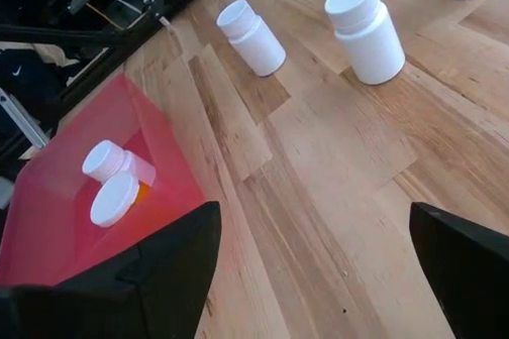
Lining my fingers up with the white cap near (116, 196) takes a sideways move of fourteen centimetres to the left.
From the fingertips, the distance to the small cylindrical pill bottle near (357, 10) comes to sixteen centimetres.
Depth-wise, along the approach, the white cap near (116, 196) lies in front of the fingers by thirteen centimetres.
